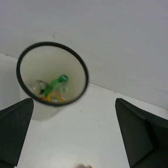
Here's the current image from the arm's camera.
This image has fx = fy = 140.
Distance from the fingertips to the green bottle at pixel 57,84: 0.324m.
